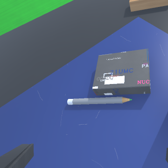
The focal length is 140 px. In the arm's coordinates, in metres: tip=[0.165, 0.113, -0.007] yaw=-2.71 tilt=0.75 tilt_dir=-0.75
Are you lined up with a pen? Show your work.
Pen: pixel (98, 101)
Going straight down, the gripper lands at: (122, 160)
Error right in the picture ~ -0.032 m
Error up in the picture ~ 0.079 m
Picture right, in the arm's axes = (cos(yaw), sin(yaw)) = (cos(-2.71), sin(-2.71)) = (-0.908, -0.418)
Picture up, in the arm's axes = (-sin(yaw), cos(yaw)) = (0.418, -0.908)
Move = error right * picture right + error up * picture up = -0.032 * (-0.908, -0.418) + 0.079 * (0.418, -0.908) = (0.062, -0.058) m
Target = tip + move = (0.165, 0.113) + (0.062, -0.058) = (0.227, 0.055) m
Length of the move = sqrt(0.062**2 + (-0.058)**2) = 0.085 m
Lined up (within 0.02 m)? 0.085 >= 0.02, so no
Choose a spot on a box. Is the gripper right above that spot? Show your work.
Box: pixel (122, 74)
Going straight down, the gripper lands at: (122, 160)
Error right in the picture ~ 0.011 m
Error up in the picture ~ 0.112 m
Picture right, in the arm's axes = (cos(yaw), sin(yaw)) = (cos(-2.71), sin(-2.71)) = (-0.908, -0.418)
Picture up, in the arm's axes = (-sin(yaw), cos(yaw)) = (0.418, -0.908)
Move = error right * picture right + error up * picture up = 0.011 * (-0.908, -0.418) + 0.112 * (0.418, -0.908) = (0.037, -0.106) m
Target = tip + move = (0.165, 0.113) + (0.037, -0.106) = (0.202, 0.007) m
Length of the move = sqrt(0.037**2 + (-0.106)**2) = 0.112 m
Lined up (within 0.02 m)? 0.112 >= 0.02, so no
